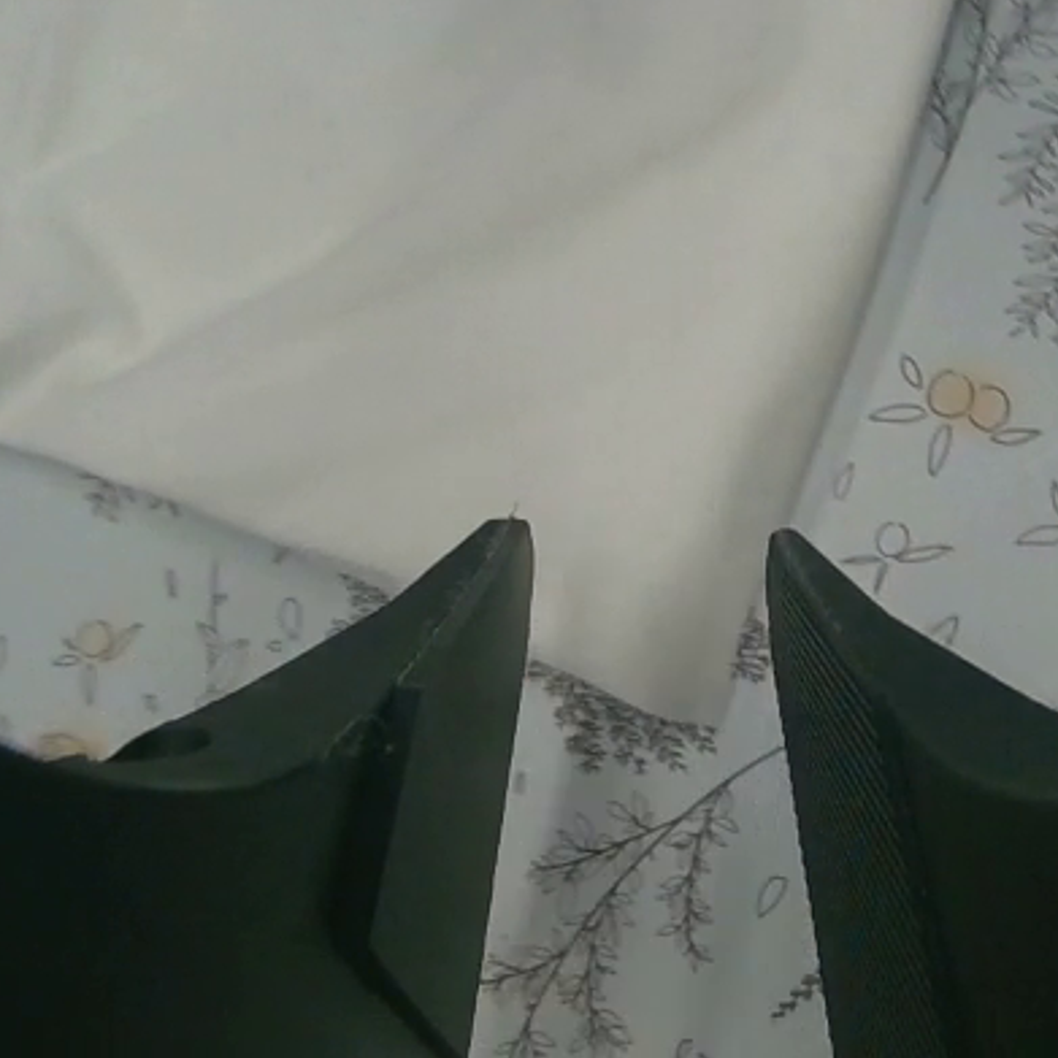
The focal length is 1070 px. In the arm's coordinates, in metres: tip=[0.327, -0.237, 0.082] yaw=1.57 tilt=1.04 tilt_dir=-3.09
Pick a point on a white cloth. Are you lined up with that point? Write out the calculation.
White cloth: pixel (350, 155)
Going straight down, the gripper lands at: (669, 560)
Offset right in the image ~ -0.067 m
Offset up in the image ~ 0.084 m
Image right, in the arm's axes = (cos(yaw), sin(yaw)) = (cos(1.57), sin(1.57)) = (0.001, 1.000)
Image up, in the arm's axes = (-sin(yaw), cos(yaw)) = (-1.000, 0.001)
Move = offset right * image right + offset up * image up = -0.067 * (0.001, 1.000) + 0.084 * (-1.000, 0.001) = (-0.084, -0.067) m
Target = tip + move = (0.327, -0.237) + (-0.084, -0.067) = (0.243, -0.304) m
Distance to move = sqrt((-0.084)**2 + (-0.067)**2) = 0.107 m
Lined up (within 0.02 m)? 0.107 >= 0.02, so no
